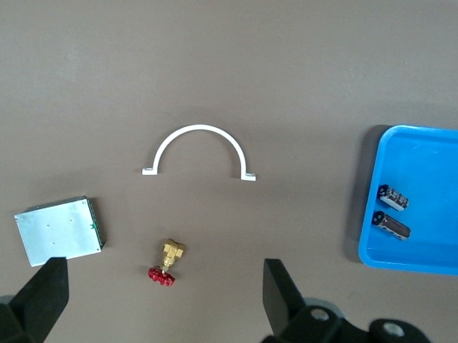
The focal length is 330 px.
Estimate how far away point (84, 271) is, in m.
0.63
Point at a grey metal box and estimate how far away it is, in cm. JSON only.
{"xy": [59, 231], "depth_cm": 57.6}
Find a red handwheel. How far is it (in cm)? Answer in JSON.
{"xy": [161, 277], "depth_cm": 59.5}
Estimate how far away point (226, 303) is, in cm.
64.0
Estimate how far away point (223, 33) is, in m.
0.57
